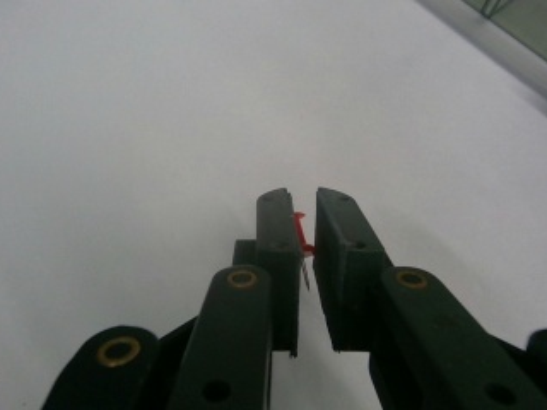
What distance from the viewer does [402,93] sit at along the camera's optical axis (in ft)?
0.514

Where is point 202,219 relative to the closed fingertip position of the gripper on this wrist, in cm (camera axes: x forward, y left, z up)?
(3.2, 3.5, 0.1)

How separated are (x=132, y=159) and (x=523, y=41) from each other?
17.1 cm

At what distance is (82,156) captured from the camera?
15.6 centimetres

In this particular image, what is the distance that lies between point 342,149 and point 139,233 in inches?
3.43

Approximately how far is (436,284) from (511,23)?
0.141m

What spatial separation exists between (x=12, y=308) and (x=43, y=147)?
67mm

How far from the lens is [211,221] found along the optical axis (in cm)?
14.4

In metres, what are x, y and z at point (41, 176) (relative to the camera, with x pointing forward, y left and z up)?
(0.154, 0.098, 0.012)

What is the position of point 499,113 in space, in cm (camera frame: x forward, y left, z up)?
(15.1, -9.2, 3.7)

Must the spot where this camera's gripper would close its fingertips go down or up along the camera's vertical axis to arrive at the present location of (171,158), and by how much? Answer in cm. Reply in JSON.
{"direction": "up", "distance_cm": 2.6}

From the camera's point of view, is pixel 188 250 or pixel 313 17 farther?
pixel 313 17

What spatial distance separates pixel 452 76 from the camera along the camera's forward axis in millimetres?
158

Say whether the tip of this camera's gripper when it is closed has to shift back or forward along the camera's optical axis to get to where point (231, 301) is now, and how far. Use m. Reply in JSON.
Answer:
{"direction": "back", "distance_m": 0.047}

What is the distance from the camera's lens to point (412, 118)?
15.3 cm

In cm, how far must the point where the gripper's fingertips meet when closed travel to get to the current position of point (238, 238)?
3.6

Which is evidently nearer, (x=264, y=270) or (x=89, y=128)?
(x=264, y=270)

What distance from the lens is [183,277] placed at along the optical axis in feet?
0.451

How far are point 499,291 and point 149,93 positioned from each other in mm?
160

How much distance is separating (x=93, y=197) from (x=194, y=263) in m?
0.052

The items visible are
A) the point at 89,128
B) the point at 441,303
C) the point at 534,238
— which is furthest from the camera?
the point at 89,128

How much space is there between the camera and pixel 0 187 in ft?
0.505

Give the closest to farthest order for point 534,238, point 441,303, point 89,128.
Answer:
1. point 441,303
2. point 534,238
3. point 89,128

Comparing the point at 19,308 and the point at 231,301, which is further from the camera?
the point at 19,308

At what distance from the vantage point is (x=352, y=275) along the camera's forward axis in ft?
0.249

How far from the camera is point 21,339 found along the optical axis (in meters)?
0.133

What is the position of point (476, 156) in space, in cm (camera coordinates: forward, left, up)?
(14.6, -7.9, 1.9)
